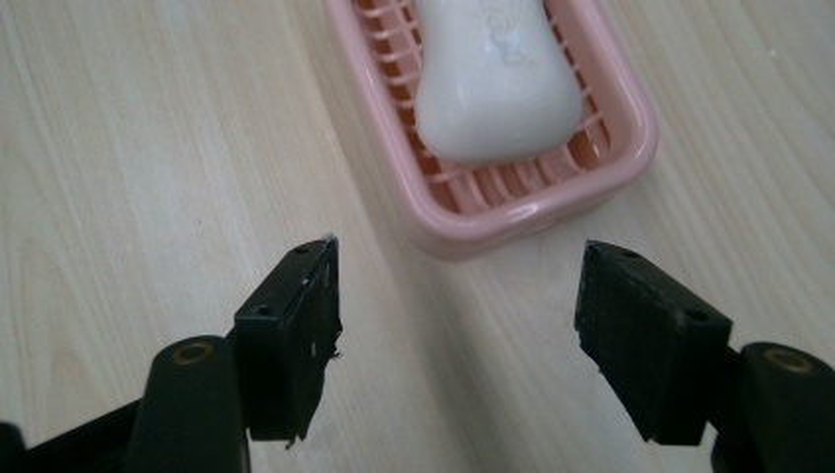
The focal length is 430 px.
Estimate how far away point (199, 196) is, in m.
0.16
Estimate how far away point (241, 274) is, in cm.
15.7
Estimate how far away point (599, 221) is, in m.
0.16
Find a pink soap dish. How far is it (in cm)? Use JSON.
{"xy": [516, 200], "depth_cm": 13.2}
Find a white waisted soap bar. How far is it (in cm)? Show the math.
Location: (499, 99)
Edge pixels: (419, 82), (573, 79)
Span in pixels = √((573 - 419)² + (82 - 79)²) = 154 px
True span ≈ 4.6 cm
Distance from the camera = focal length × true span / span in pixels = 430 × 4.6 / 154 = 12.8 cm
